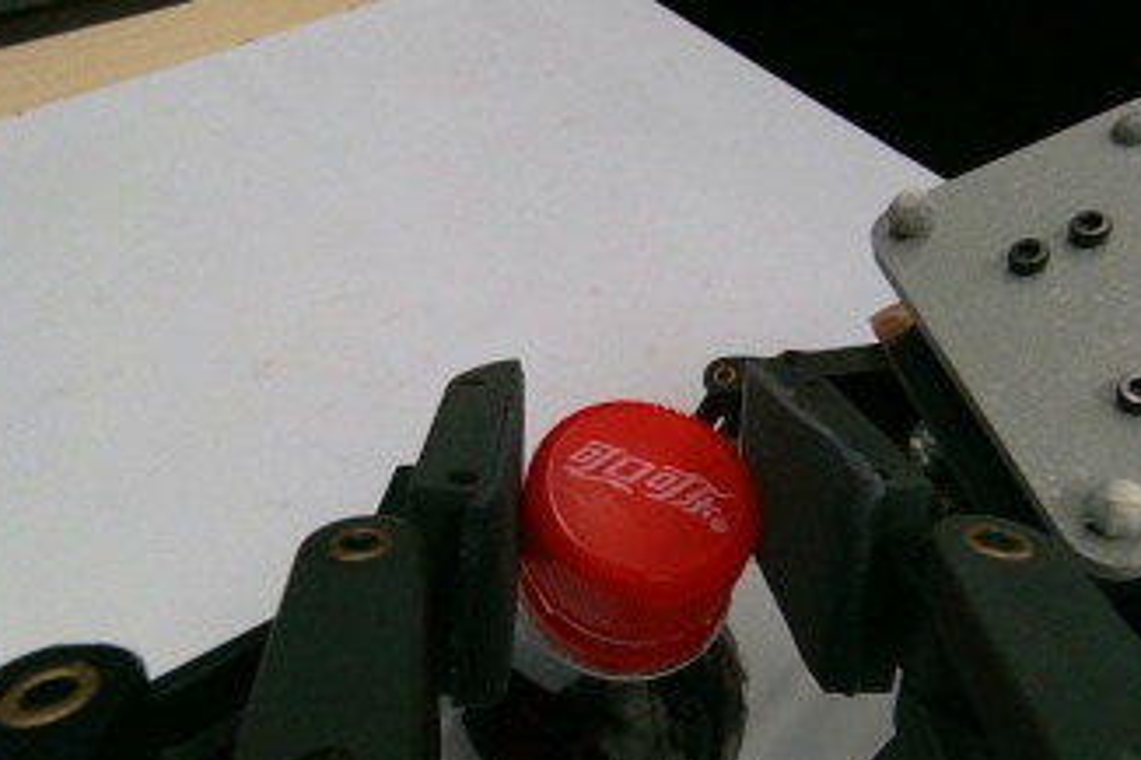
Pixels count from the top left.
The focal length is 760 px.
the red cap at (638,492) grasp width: 29mm.
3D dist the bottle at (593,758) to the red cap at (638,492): 53mm.
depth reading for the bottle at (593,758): 124mm.
